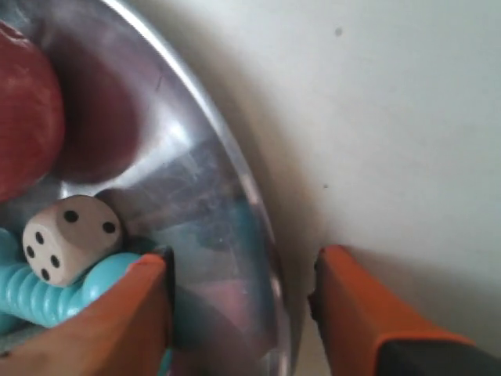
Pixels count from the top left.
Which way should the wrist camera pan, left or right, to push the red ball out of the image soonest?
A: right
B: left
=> A
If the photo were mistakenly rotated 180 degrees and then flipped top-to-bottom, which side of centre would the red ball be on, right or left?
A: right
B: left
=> A
